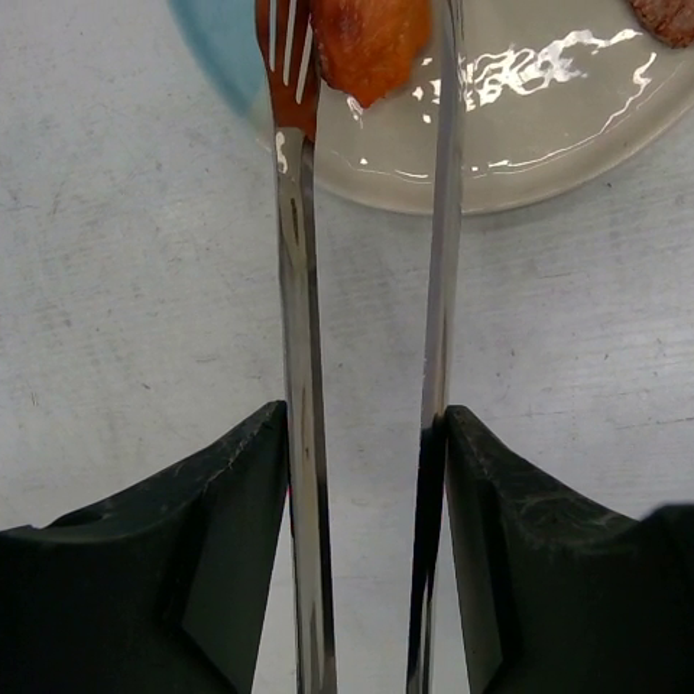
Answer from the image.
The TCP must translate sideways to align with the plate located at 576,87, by 3 inches to the right.
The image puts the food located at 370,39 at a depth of 7 inches.
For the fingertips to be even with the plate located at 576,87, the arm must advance 4 inches.
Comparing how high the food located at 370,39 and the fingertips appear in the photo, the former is higher.
